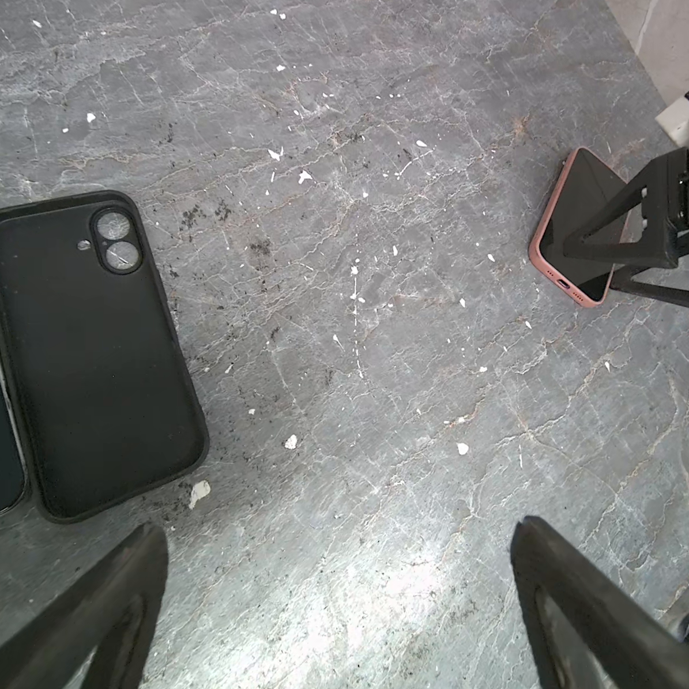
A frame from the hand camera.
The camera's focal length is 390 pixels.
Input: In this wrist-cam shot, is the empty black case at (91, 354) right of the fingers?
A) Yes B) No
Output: B) No
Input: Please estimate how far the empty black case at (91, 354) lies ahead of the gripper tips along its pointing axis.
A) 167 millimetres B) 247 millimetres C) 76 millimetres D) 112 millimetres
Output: D) 112 millimetres
